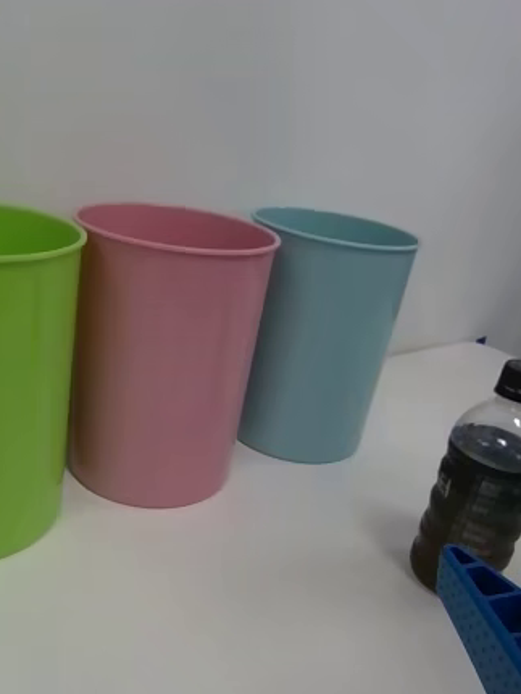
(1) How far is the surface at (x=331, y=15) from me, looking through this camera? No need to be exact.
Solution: Estimated at 65 centimetres.
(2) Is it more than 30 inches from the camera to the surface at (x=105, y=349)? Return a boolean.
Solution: false
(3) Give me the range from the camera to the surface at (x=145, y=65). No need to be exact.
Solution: Around 54 centimetres.
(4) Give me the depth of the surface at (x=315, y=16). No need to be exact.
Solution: It's 64 centimetres away.
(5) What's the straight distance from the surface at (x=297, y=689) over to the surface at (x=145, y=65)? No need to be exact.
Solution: roughly 49 centimetres
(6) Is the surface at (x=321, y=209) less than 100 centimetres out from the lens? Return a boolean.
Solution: true
